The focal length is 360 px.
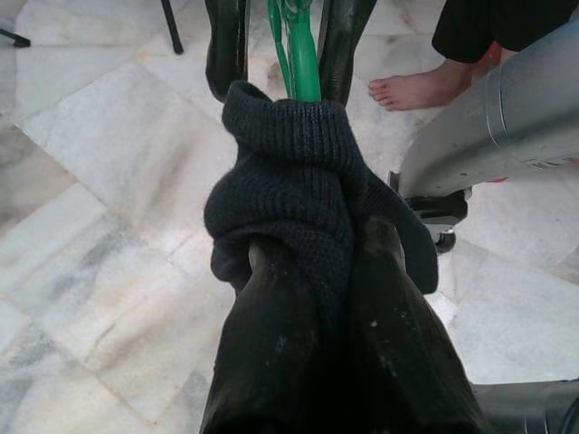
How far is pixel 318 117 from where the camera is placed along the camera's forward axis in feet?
0.251

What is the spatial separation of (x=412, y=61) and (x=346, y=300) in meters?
1.005

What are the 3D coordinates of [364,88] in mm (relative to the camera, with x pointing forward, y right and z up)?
(907, 186, 334)

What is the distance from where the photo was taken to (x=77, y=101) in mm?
913

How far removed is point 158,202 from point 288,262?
831 millimetres

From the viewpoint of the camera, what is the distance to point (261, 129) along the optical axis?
0.081 meters

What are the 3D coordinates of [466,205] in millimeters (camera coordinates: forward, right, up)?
(411, 201, 17)

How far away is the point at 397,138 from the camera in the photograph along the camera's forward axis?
34.35 inches

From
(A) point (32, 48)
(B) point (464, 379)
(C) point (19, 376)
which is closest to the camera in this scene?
(B) point (464, 379)

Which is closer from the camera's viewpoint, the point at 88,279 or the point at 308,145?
the point at 308,145

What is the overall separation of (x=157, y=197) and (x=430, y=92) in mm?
686

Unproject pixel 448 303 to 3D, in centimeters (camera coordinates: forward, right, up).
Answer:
(76.2, 33.4, -17.4)

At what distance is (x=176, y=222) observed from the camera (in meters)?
0.825

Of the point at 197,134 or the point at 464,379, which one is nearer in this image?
the point at 464,379

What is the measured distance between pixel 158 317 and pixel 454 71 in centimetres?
85.6

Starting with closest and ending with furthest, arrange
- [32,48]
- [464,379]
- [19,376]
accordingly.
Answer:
[464,379]
[19,376]
[32,48]

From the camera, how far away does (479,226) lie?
0.809 metres

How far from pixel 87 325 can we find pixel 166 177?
1.201 feet

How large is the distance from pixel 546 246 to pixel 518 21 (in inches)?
19.39

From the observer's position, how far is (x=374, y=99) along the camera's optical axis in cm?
89.6

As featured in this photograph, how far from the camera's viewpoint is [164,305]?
783mm

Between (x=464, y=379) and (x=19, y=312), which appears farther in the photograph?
(x=19, y=312)

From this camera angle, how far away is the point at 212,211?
91mm
